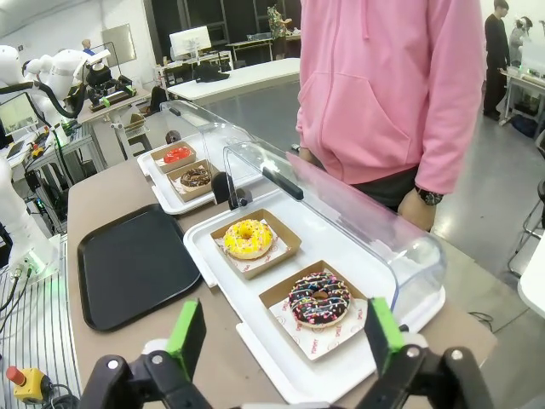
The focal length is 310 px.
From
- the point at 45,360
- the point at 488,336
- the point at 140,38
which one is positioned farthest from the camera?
the point at 140,38

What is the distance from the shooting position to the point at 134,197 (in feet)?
2.930

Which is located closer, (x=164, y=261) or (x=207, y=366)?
(x=207, y=366)

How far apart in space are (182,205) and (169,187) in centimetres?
13.0

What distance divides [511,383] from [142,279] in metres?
1.363

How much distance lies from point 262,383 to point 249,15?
6159 millimetres

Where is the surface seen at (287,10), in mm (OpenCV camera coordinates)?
(368, -3830, 4985)

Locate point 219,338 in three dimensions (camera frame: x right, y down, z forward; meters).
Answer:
(-0.077, 0.197, 0.461)

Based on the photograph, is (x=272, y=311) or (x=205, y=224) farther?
(x=205, y=224)

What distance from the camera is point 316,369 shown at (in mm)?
382

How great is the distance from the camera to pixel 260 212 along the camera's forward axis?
654mm

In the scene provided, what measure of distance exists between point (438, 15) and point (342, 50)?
0.202m

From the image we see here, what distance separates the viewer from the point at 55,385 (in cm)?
45.3

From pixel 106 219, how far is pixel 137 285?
1.101 feet

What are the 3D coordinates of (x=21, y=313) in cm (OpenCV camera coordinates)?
(-67.3, 27.0, 62.7)

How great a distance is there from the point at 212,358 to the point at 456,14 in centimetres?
66.3

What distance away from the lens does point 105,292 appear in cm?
58.8

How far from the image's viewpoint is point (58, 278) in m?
0.712

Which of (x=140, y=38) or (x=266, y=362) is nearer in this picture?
(x=266, y=362)

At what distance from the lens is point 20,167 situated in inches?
62.20

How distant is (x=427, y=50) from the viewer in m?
0.432

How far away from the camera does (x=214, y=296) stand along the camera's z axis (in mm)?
533

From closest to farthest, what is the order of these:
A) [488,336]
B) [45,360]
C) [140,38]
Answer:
[488,336]
[45,360]
[140,38]
